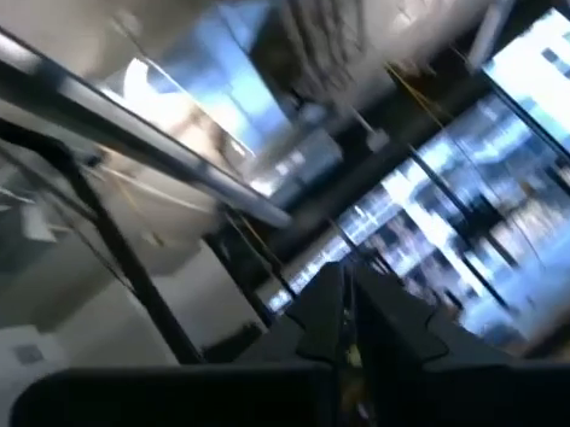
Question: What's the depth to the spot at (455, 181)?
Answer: roughly 402.4 centimetres

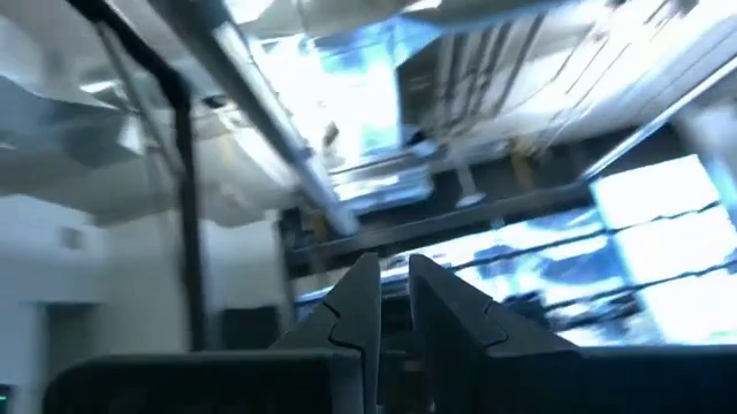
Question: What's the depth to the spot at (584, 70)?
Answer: roughly 290.8 centimetres

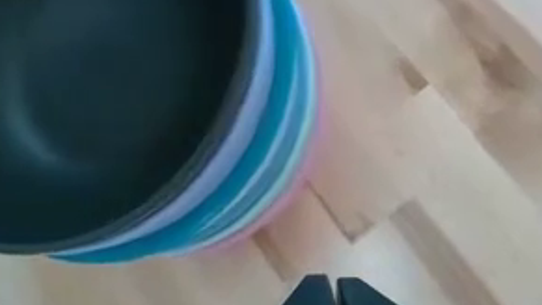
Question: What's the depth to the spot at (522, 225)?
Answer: roughly 30.3 centimetres

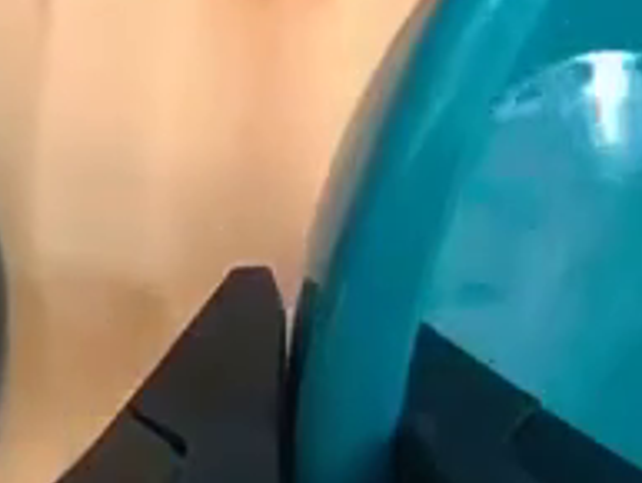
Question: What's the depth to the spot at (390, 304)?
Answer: roughly 8.0 centimetres

